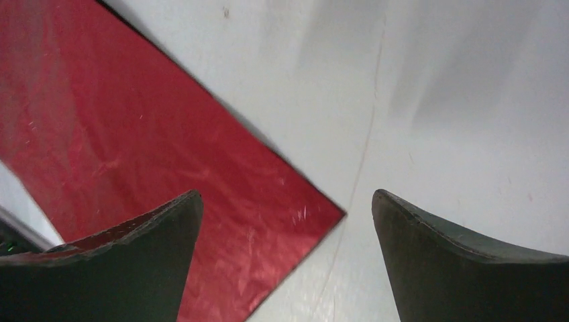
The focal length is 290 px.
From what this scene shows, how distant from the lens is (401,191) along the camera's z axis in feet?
0.596

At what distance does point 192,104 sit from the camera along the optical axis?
234 mm

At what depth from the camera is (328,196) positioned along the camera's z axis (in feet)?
0.666

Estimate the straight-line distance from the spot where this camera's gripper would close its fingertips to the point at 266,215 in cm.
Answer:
7.8

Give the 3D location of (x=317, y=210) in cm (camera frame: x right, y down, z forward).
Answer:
(2.2, 3.5, 20.5)

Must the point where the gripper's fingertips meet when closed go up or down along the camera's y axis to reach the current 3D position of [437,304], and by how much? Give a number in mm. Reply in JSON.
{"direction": "down", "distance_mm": 25}

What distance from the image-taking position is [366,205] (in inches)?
7.59

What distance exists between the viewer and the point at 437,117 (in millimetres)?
165

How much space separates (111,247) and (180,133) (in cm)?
17.9

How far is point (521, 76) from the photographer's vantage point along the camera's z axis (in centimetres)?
14.5

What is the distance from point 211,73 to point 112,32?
112 mm

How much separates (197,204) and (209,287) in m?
0.159

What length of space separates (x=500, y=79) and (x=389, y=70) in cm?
5.6

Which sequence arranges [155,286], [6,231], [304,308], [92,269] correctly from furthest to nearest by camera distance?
[6,231]
[304,308]
[155,286]
[92,269]

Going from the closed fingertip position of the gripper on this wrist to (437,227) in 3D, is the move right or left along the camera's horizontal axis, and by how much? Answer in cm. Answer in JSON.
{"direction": "right", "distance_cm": 5.0}

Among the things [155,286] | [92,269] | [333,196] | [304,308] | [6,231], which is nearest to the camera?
[92,269]

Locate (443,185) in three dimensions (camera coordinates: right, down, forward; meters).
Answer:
(0.093, 0.014, 0.171)

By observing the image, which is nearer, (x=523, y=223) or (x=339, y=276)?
(x=523, y=223)

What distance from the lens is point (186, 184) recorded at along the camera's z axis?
0.254m

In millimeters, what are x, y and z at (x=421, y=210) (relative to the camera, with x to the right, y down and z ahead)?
(51, 19, 109)

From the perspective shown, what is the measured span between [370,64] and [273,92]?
0.068 metres

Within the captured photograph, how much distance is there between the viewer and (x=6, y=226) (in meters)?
0.414

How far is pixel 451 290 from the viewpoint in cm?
7.7

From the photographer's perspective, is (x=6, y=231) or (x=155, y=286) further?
(x=6, y=231)

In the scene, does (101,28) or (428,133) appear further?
(101,28)

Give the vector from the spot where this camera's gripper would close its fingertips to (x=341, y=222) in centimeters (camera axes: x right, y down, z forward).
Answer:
(3.9, 2.5, 5.3)

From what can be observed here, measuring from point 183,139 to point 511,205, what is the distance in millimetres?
234
